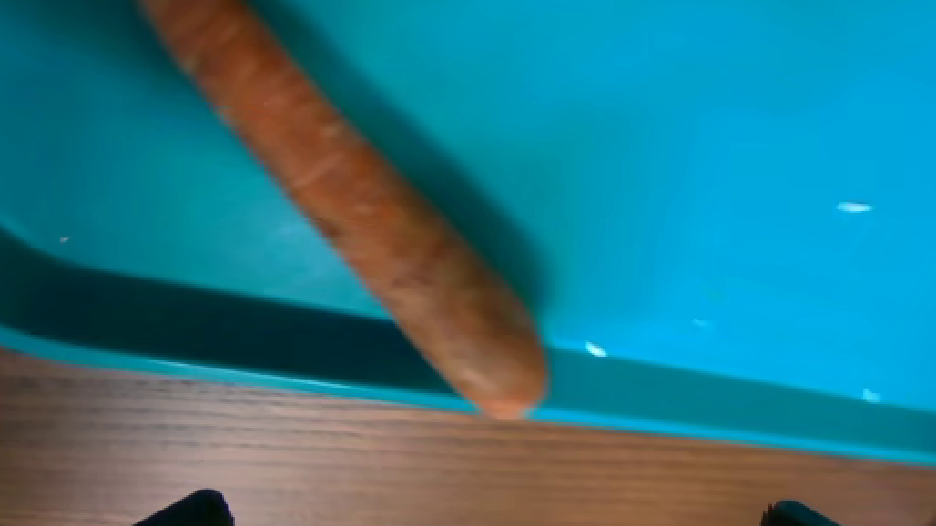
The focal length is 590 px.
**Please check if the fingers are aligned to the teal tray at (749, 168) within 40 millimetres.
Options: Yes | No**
No

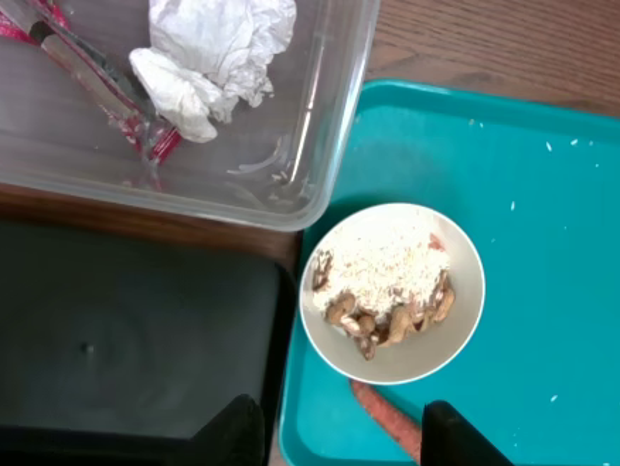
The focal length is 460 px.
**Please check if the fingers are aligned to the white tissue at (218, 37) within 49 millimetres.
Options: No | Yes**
No

